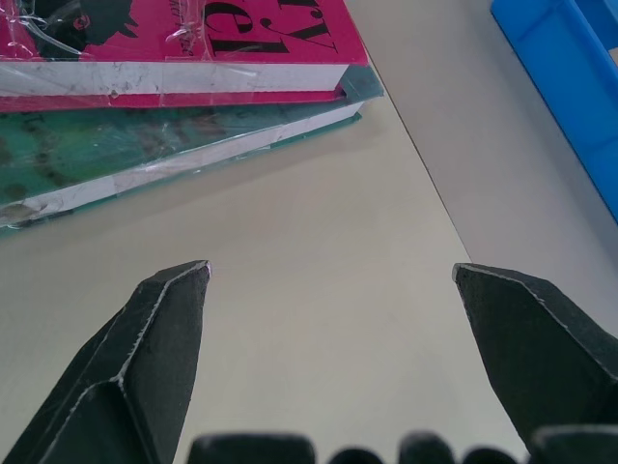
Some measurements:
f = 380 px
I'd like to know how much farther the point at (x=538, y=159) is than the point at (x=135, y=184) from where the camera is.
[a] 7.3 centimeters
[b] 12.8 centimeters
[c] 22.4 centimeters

[b]

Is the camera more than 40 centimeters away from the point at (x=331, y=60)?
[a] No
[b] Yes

[a]

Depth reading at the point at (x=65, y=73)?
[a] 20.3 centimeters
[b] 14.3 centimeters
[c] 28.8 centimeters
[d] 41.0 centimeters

[b]

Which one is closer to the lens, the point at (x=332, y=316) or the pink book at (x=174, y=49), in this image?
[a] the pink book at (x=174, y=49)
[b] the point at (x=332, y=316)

[a]

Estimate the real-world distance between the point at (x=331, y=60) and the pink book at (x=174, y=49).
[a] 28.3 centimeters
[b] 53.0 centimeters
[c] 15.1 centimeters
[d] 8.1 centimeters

[d]

